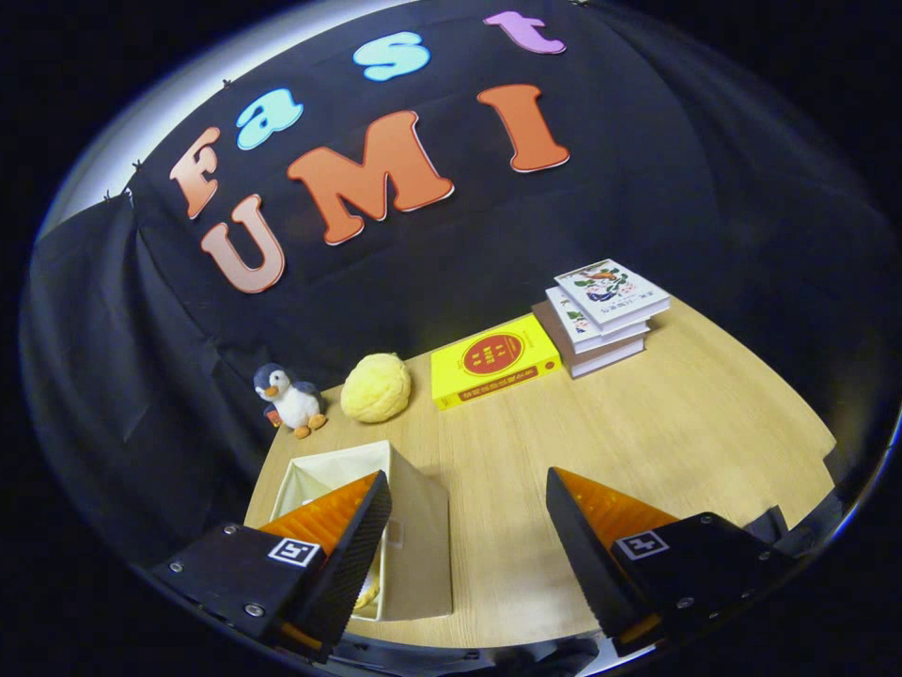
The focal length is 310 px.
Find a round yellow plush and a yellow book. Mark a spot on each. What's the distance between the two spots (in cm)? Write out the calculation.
Round yellow plush: pixel (376, 386), depth ≈ 58.6 cm
Yellow book: pixel (494, 360), depth ≈ 59.5 cm
Offset in the image plane ≈ 24.0 cm
Depth offset = 59.5 − 58.6 = 0.9 cm
Straight-line distance = √(offset in the image plane² + depth offset²) = √(24.0² + 0.9²) = 24.0 cm
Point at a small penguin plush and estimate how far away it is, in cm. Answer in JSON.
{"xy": [289, 398], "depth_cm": 65.5}
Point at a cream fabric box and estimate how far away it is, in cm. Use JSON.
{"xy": [416, 545], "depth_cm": 25.7}
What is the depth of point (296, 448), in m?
0.653
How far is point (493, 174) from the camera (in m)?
0.598
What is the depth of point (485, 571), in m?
0.284
